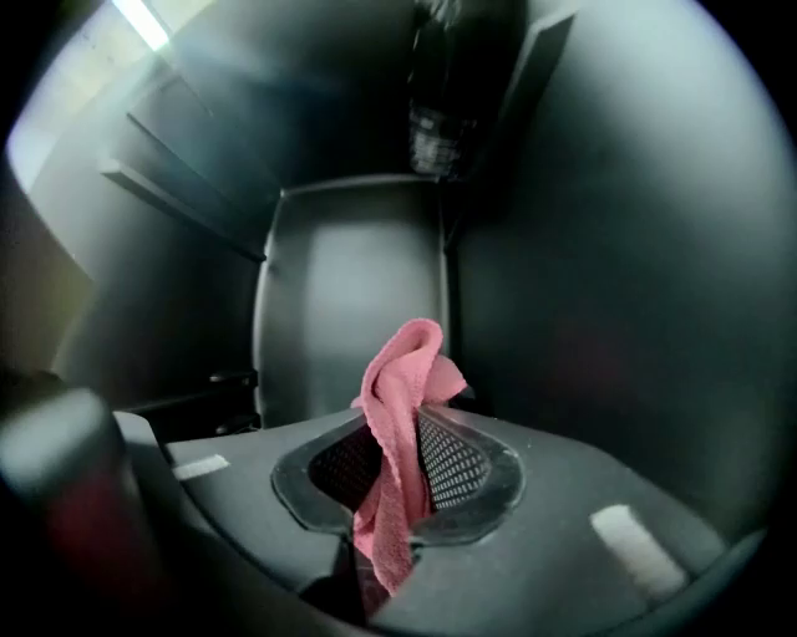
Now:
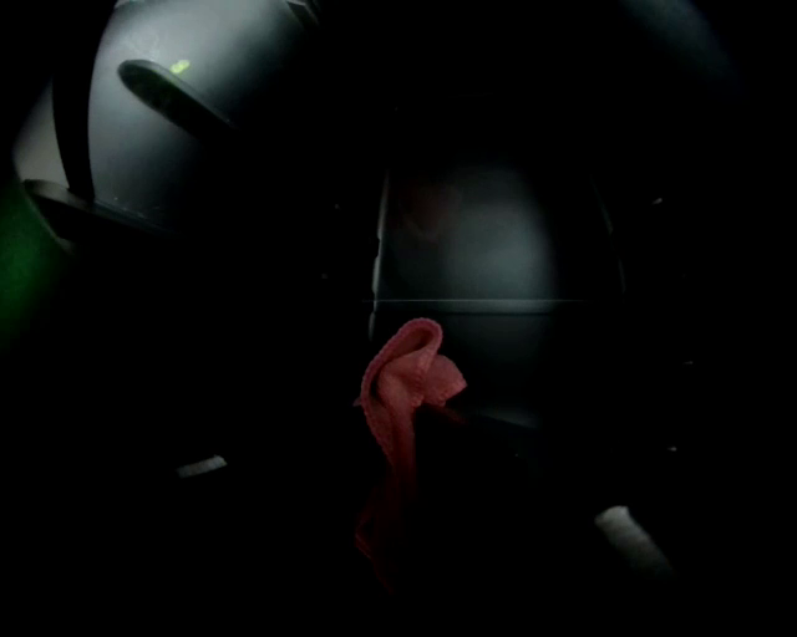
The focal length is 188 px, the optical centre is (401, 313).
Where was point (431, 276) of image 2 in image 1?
[291, 412]
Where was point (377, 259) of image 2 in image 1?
[256, 392]
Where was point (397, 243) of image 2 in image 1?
[267, 381]
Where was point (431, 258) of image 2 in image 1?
[290, 398]
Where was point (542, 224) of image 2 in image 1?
hidden
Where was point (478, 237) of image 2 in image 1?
[322, 386]
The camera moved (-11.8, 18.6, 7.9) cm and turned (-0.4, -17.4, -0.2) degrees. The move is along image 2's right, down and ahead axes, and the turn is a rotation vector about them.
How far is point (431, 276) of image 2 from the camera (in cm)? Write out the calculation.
Match in image 1: (291, 412)
Lens distortion: too large to triangulate
Depth by eye ≈ 19.9 cm
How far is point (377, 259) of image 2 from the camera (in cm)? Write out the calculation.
Match in image 1: (256, 392)
Lens distortion: too large to triangulate
Depth by eye ≈ 21.8 cm
